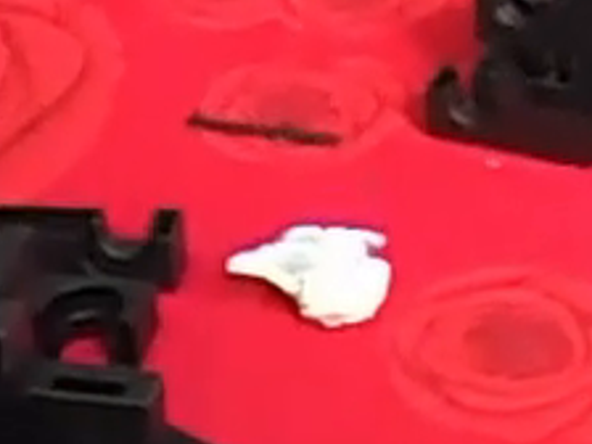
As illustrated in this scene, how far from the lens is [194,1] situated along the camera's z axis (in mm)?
1061

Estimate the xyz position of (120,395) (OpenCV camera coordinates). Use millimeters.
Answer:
(-62, 61, 617)

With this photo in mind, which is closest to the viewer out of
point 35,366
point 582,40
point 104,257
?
point 35,366

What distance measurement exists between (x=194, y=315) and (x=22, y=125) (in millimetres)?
214

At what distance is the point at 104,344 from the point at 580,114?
0.26 meters

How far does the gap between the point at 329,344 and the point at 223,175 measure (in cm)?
16.5

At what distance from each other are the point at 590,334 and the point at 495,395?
0.05m

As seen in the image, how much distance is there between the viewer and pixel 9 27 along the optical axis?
1017mm

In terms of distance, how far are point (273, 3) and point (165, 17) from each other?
0.212 feet

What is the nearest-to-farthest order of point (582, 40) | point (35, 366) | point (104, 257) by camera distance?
point (35, 366) → point (104, 257) → point (582, 40)

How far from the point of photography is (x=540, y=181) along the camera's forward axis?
32.55 inches

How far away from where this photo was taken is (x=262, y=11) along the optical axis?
3.373ft

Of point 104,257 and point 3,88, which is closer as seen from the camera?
point 104,257

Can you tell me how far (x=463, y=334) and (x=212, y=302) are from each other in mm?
106

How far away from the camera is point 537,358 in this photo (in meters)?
0.71

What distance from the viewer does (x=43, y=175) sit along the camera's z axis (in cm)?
87.3

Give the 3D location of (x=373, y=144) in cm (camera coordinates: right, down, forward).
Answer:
(3.8, -3.8, 86.5)

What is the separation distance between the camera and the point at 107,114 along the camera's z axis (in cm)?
89.6

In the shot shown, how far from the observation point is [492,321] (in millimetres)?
735

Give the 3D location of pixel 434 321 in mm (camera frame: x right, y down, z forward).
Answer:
(58, 41, 745)

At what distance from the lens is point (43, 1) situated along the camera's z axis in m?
1.07

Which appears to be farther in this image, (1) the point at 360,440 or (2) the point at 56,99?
(2) the point at 56,99
